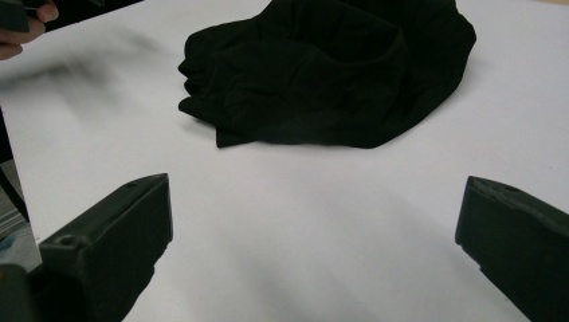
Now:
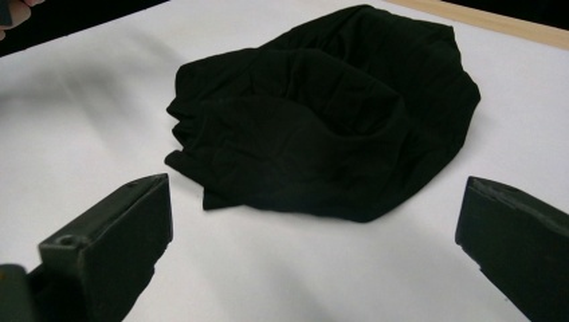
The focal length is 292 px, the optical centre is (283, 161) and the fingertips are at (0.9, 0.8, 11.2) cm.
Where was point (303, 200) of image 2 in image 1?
[313, 127]
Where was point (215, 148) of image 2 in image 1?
[226, 92]
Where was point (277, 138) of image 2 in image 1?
[285, 74]
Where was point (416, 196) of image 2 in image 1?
[418, 126]
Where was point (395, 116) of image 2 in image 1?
[395, 44]
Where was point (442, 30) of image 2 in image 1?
out of view
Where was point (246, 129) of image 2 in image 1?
[255, 69]
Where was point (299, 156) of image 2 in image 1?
[307, 88]
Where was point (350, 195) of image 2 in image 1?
[356, 120]
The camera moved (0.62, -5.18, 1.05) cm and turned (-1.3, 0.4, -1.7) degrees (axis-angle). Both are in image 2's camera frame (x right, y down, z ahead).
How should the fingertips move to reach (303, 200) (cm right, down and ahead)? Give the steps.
Match in image 1: (313, 127)
Lens distortion: small
Without the rotation = (313, 127) rotated by (1.3, -0.4, 1.7) degrees = (312, 121)
Parallax in y = 121 - 200 = -79 px
Pixels from centre = 121 - 161 = -40 px
Depth = (focal length · move down - pixels from centre · move ahead) / parallax = (292 · (-5.18) - (-40) · 1.05) / (-79) = (-1512.56 - (-42)) / (-79) = -1470.56 / (-79) = 18.6 cm
Right of the camera = (x - centre x) · depth / focal length = (303 - 283) · 18.6 / 292 = 1.3 cm
Down from the camera = (y - centre y) · depth / focal length = (200 - 161) · 18.6 / 292 = 2.5 cm
From the fingertips = (right, down, depth) - fingertips = (1.3, 2.5, 18.6) - (0.9, 0.8, 11.2) = (0.4, 1.7, 7.4) cm
Between the fingers? no
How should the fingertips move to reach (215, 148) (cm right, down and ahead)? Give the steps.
Match in image 1: (226, 92)
Lens distortion: small
Without the rotation = (226, 92) rotated by (1.3, -0.4, 1.7) degrees = (226, 83)
Parallax in y = 83 - 148 = -65 px
Pixels from centre = 83 - 161 = -78 px
Depth = (focal length · move down - pixels from centre · move ahead) / parallax = (292 · (-5.18) - (-78) · 1.05) / (-65) = (-1512.56 - (-81.9)) / (-65) = -1430.66 / (-65) = 22.0 cm
Right of the camera = (x - centre x) · depth / focal length = (215 - 283) · 22.0 / 292 = -5.1 cm
Down from the camera = (y - centre y) · depth / focal length = (148 - 161) · 22.0 / 292 = -1.0 cm
From the fingertips = (right, down, depth) - fingertips = (-5.1, -1.0, 22.0) - (0.9, 0.8, 11.2) = (-6.0, -1.8, 10.8) cm
Between the fingers? no
